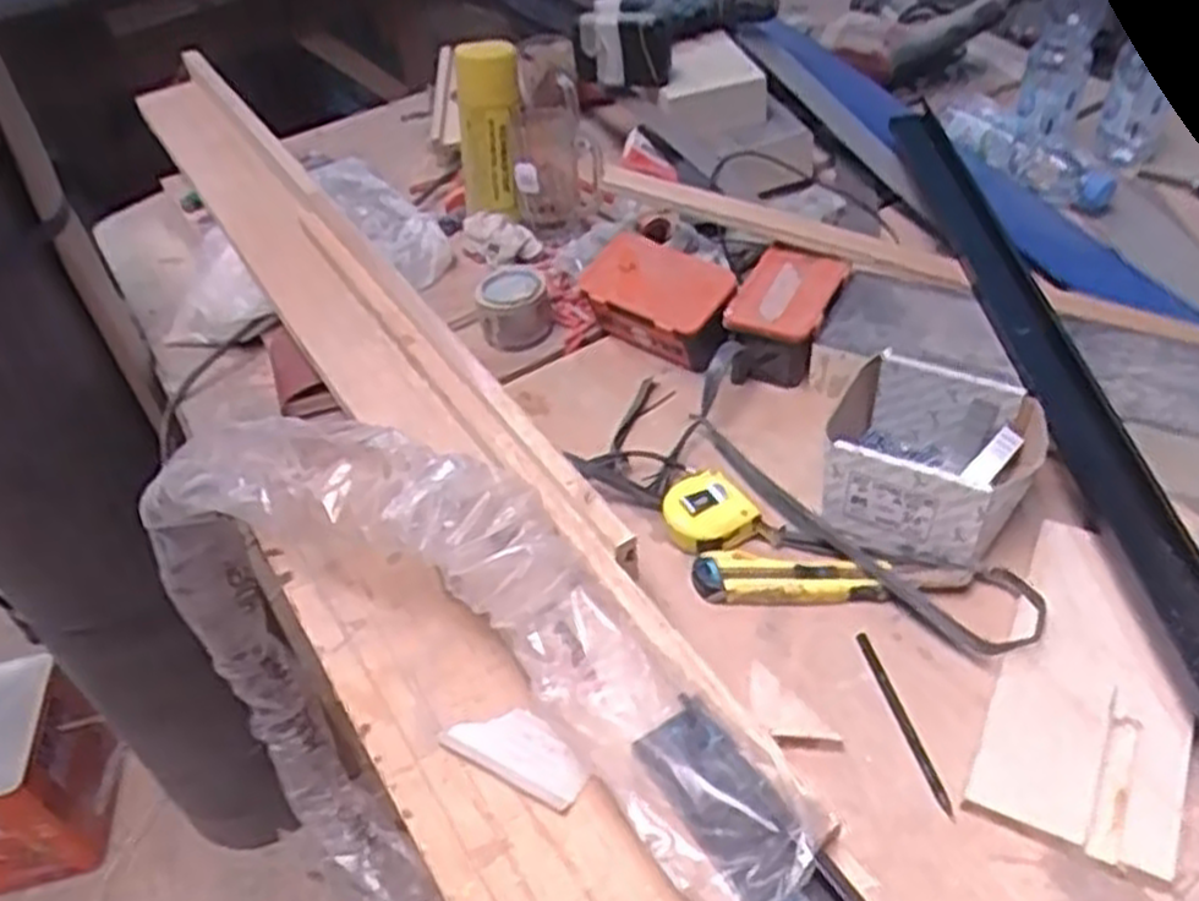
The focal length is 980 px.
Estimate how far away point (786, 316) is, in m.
0.87
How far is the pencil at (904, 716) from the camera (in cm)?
65.5
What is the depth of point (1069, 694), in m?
0.65
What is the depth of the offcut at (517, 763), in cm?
66.4
